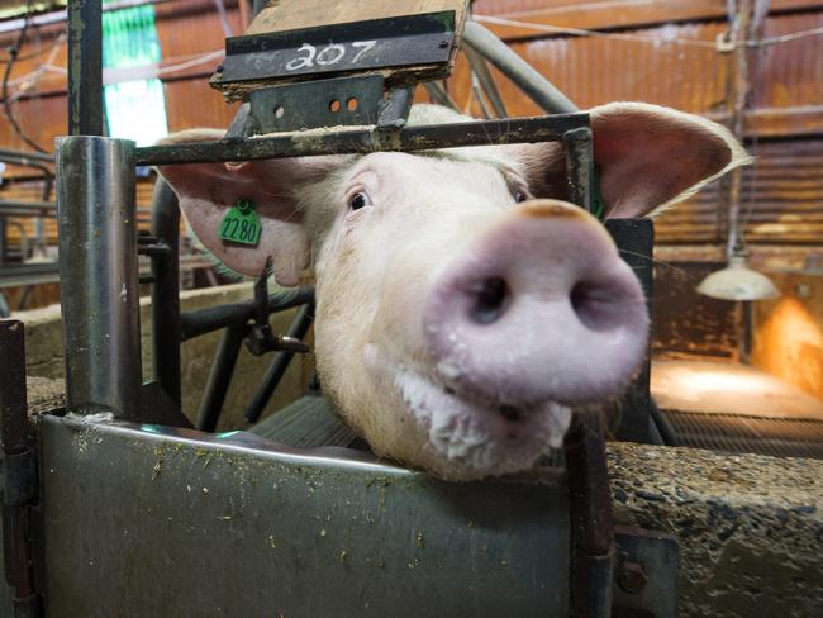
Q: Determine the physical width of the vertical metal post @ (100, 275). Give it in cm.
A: Roughly 8.9 centimetres
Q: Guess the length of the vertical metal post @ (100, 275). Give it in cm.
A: Roughly 32.2 centimetres
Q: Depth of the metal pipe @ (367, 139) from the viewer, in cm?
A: Roughly 79.1 centimetres
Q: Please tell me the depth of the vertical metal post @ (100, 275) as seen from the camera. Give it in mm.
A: Roughly 839 millimetres
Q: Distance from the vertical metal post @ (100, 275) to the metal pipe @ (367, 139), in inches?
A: Roughly 13.8 inches
